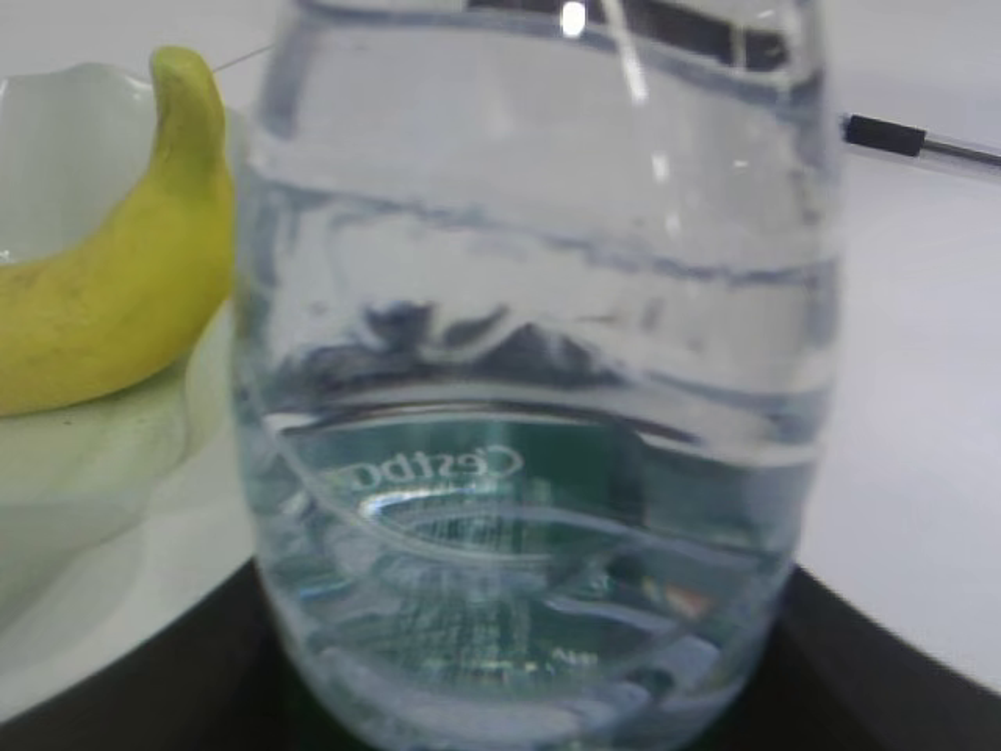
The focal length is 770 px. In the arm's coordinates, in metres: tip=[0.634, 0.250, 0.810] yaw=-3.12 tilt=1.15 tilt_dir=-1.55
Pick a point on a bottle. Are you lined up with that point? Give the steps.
Bottle: pixel (532, 393)
Going straight down, the gripper lands at: (510, 699)
Error right in the image ~ 0.007 m
Error up in the image ~ 0.073 m
Image right, in the arm's axes = (cos(yaw), sin(yaw)) = (cos(-3.12), sin(-3.12)) = (-1.000, -0.022)
Image up, in the arm's axes = (-sin(yaw), cos(yaw)) = (0.022, -1.000)
Move = error right * image right + error up * image up = 0.007 * (-1.000, -0.022) + 0.073 * (0.022, -1.000) = (-0.005, -0.073) m
Target = tip + move = (0.634, 0.250) + (-0.005, -0.073) = (0.629, 0.177) m
Length of the move = sqrt((-0.005)**2 + (-0.073)**2) = 0.073 m
Lined up (within 0.02 m)? 0.073 >= 0.02, so no
